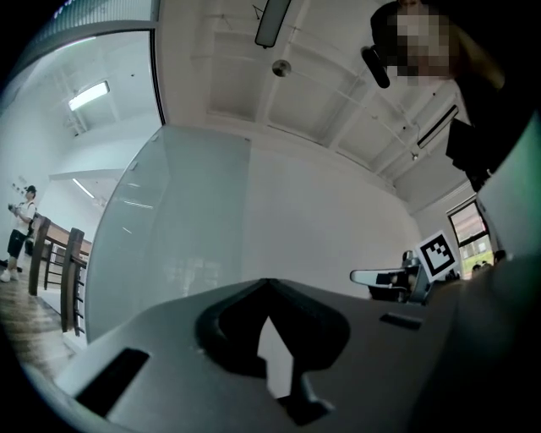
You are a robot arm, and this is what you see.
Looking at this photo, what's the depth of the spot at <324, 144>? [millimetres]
2423 millimetres.

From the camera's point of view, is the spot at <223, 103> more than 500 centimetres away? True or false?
False.

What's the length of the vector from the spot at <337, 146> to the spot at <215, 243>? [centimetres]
294.5 centimetres.

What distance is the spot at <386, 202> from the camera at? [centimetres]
188.4 centimetres.

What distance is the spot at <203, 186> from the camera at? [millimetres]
766 millimetres.

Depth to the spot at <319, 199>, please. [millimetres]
1246 millimetres.

